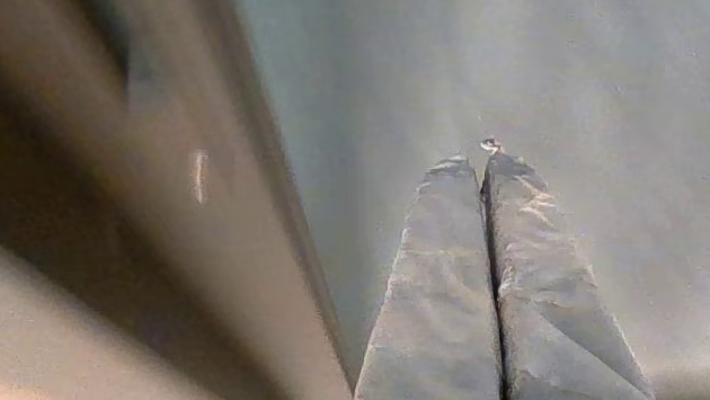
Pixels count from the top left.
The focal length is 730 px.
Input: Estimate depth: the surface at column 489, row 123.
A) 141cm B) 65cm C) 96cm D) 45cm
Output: A
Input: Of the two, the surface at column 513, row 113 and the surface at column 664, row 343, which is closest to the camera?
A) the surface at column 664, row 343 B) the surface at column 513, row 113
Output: A
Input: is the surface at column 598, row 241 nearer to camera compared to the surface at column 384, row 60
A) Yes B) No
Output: A
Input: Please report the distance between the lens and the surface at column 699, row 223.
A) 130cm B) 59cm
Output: A
